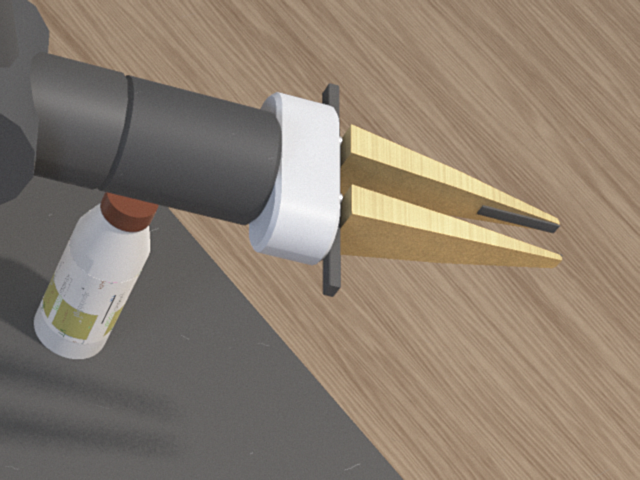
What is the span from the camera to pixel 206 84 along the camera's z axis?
2.627 m

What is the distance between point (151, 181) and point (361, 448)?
0.372 metres

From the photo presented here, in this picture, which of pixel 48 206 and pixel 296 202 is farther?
pixel 48 206

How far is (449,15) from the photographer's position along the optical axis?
286.2 cm

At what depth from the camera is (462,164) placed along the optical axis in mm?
2697

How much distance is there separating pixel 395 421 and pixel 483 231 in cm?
125.3

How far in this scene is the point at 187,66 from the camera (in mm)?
2634

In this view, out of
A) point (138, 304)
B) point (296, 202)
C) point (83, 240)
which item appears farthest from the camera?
point (138, 304)

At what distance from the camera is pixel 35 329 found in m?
1.397

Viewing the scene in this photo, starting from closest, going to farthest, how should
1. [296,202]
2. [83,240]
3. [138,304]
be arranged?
1. [296,202]
2. [83,240]
3. [138,304]

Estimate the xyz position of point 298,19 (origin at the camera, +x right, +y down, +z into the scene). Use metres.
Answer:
(-0.025, -0.253, 2.755)

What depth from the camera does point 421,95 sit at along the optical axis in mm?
2748

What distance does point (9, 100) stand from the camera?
1061mm

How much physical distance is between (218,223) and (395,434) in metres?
0.296

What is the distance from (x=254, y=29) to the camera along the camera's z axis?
2.715m

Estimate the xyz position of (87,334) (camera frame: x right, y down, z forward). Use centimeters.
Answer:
(-13.4, 5.4, 137.8)

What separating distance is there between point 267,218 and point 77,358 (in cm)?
30.7

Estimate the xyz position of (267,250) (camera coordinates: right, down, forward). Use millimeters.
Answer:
(-25, 5, 1126)

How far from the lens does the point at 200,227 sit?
97.73 inches

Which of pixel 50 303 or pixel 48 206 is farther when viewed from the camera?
pixel 48 206

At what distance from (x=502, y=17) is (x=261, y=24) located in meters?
0.335

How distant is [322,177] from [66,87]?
5.14 inches
